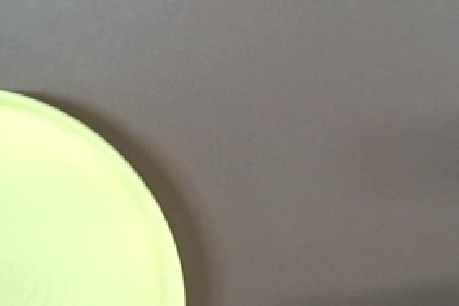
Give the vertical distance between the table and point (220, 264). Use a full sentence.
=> Measured up from the table, point (220, 264) is at 0.0 inches.
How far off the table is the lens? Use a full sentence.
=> The lens's height over the table is 10.9 inches.
